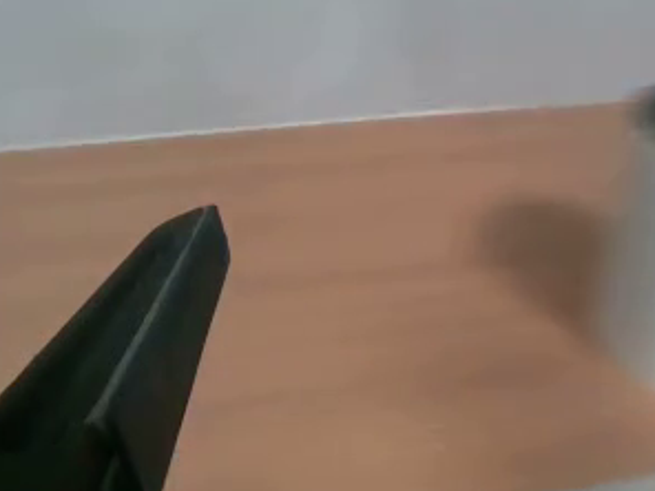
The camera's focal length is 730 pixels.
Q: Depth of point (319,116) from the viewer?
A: ~0.966 meters
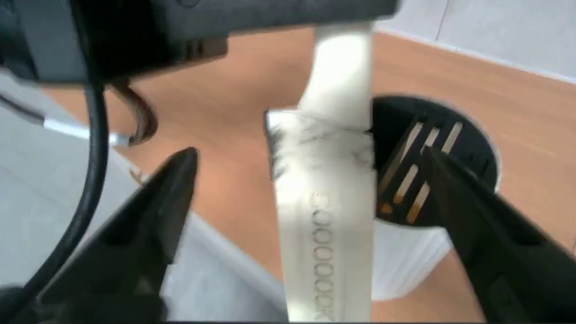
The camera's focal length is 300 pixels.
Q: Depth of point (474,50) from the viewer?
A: ~0.636 meters
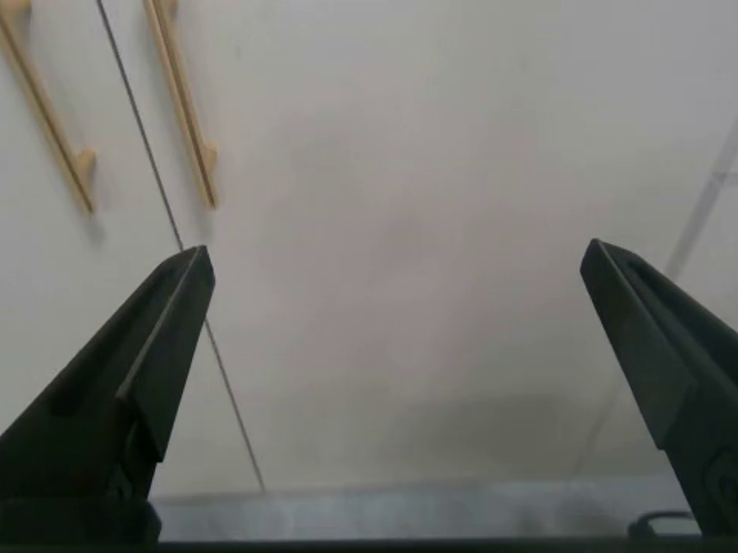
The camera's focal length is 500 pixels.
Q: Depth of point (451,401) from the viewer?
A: ~0.544 meters
